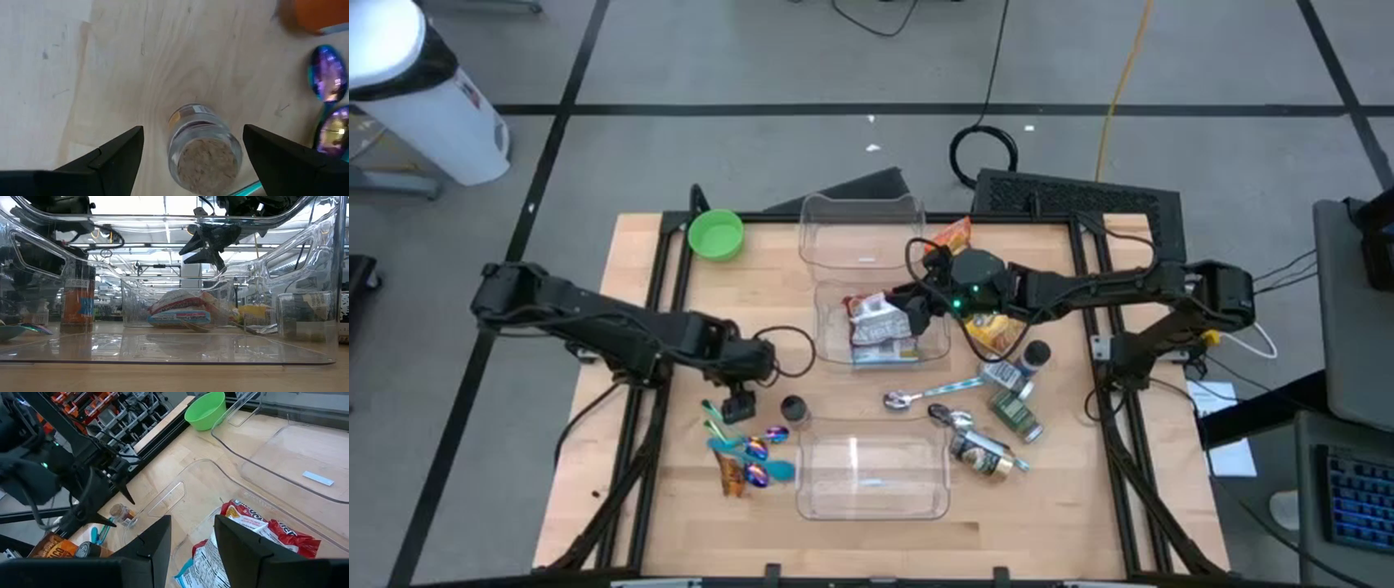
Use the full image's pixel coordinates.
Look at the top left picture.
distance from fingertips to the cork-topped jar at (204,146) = 2.7 centimeters
